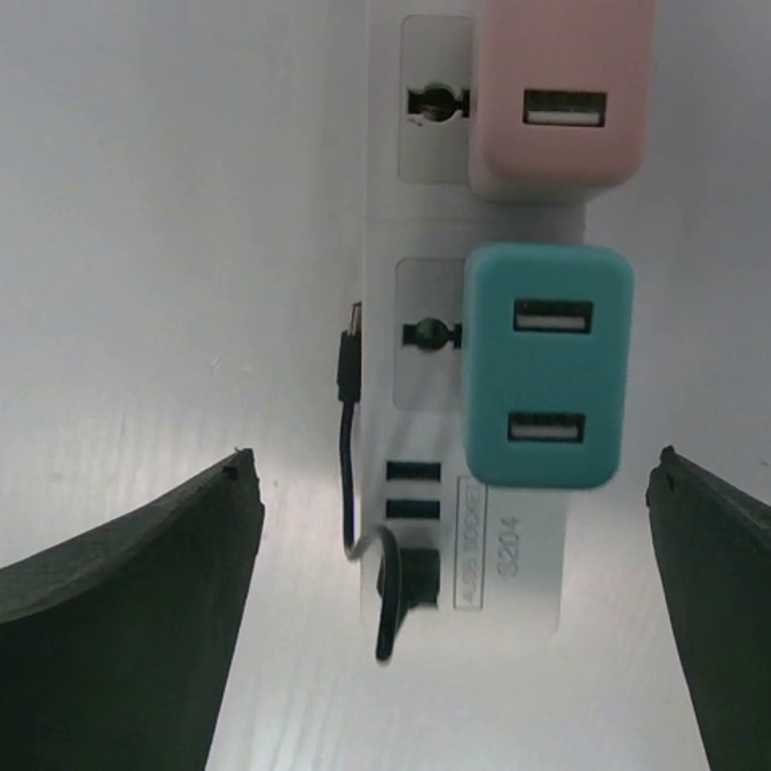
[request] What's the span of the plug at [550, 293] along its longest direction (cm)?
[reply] 3.9
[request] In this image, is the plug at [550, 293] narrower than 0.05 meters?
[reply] yes
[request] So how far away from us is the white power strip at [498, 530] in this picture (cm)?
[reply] 16.3
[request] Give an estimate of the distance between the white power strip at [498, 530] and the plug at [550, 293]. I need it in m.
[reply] 0.074
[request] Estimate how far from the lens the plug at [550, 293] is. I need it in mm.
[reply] 108
